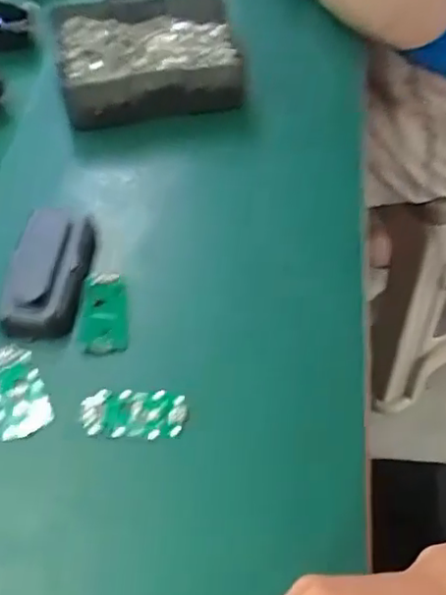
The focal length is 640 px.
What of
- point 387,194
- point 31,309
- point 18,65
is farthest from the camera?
point 387,194

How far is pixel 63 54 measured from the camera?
0.608 meters

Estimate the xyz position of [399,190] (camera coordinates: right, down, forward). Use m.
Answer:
(0.225, -0.135, 0.811)

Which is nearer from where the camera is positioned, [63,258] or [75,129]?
[63,258]

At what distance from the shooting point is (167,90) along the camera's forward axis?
0.553 m

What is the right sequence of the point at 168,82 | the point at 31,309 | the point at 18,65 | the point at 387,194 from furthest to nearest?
the point at 387,194
the point at 18,65
the point at 168,82
the point at 31,309

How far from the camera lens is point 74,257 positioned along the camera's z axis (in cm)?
46.2

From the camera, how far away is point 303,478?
0.896m

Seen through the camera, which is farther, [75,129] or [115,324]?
[75,129]

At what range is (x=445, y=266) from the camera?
3.057 ft

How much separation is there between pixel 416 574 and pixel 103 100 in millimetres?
432

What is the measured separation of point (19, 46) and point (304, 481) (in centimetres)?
64.8

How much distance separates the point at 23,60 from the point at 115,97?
150 millimetres

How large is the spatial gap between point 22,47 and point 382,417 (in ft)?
2.728

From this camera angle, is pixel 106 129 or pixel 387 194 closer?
pixel 106 129

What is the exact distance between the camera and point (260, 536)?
86.4cm

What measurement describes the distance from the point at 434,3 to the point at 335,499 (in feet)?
2.156

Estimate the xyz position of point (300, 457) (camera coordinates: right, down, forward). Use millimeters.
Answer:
(109, 225, 878)

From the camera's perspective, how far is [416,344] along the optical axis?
1.034 m

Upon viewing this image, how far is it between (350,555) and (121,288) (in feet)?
2.014

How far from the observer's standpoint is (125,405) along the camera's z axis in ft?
1.346

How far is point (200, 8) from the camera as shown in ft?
2.049

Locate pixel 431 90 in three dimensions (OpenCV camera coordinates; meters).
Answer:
(0.243, -0.239, 0.748)
